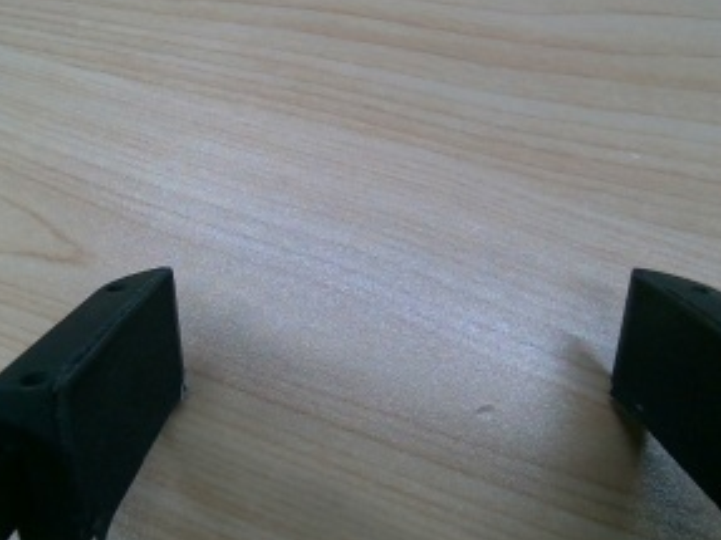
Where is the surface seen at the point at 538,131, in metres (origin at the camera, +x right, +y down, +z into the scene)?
(0.043, -0.033, 0.131)

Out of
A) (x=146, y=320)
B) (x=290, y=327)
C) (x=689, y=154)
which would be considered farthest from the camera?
(x=689, y=154)

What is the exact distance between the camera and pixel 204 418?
0.325 feet

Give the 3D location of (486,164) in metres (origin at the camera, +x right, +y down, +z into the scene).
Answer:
(0.029, -0.024, 0.127)

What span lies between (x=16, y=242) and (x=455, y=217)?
0.311ft

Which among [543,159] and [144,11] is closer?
[543,159]

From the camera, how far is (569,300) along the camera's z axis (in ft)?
0.366

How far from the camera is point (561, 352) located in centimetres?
10.7

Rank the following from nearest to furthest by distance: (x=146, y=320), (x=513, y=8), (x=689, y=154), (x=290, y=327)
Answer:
(x=146, y=320) → (x=290, y=327) → (x=689, y=154) → (x=513, y=8)

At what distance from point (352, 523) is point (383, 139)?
3.27 inches

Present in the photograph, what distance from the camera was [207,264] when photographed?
11.3 centimetres

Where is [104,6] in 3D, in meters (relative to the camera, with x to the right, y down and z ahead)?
(-0.072, -0.074, 0.149)

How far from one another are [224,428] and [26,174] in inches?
3.01

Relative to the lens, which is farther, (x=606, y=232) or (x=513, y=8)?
(x=513, y=8)

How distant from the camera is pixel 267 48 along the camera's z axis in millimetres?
143

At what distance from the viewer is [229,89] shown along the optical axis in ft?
0.445

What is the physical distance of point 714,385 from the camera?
0.213 feet

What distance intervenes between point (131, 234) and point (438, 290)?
6.6 centimetres

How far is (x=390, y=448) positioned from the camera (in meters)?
0.098

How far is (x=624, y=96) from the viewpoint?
13.7 centimetres

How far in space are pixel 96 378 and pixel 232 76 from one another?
0.310ft

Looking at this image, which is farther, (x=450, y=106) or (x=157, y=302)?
(x=450, y=106)

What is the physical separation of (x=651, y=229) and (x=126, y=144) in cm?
12.1
